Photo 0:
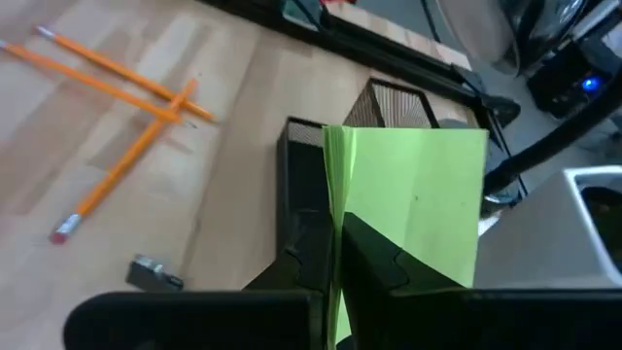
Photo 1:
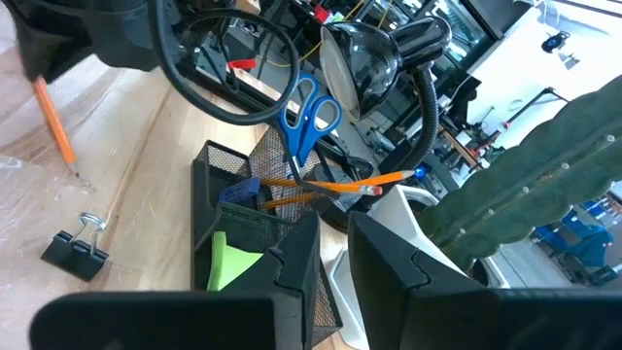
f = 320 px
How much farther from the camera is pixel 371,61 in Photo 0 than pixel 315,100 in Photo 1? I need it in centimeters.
11.5cm

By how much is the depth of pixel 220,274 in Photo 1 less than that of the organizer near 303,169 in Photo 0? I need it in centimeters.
5.0cm

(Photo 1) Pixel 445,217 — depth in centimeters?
Approx. 29.5cm

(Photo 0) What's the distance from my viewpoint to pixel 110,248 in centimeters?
Approx. 20.6cm

